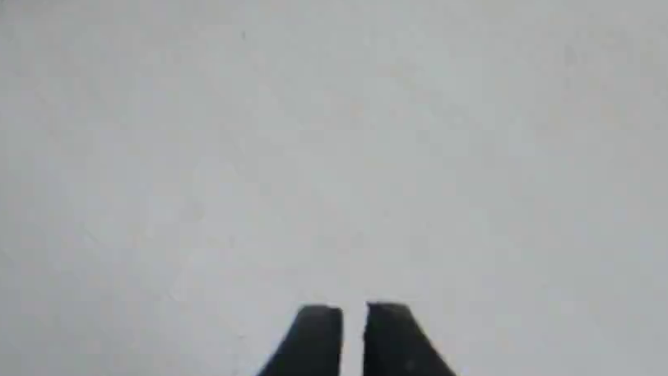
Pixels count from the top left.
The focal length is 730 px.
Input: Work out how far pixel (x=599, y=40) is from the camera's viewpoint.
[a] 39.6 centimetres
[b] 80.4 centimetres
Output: [a] 39.6 centimetres
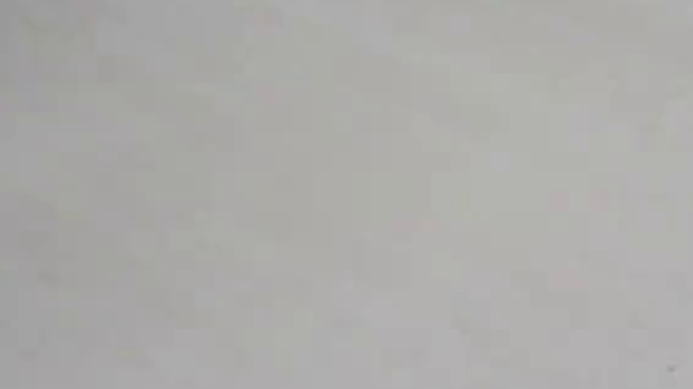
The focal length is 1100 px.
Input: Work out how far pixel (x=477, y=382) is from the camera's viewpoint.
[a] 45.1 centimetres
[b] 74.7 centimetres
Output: [a] 45.1 centimetres
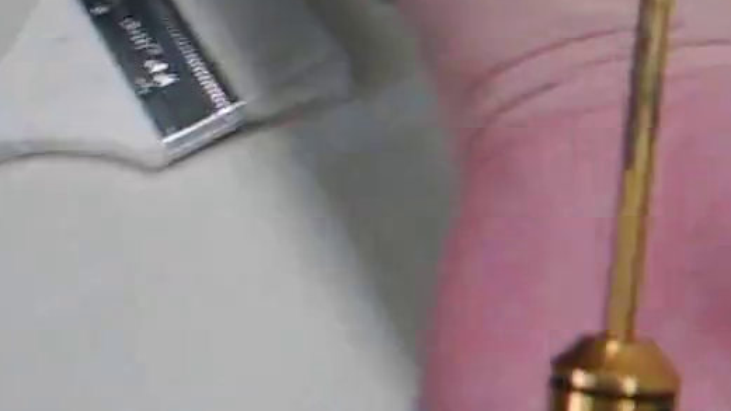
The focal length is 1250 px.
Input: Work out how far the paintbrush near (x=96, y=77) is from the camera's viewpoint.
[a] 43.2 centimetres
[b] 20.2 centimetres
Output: [a] 43.2 centimetres
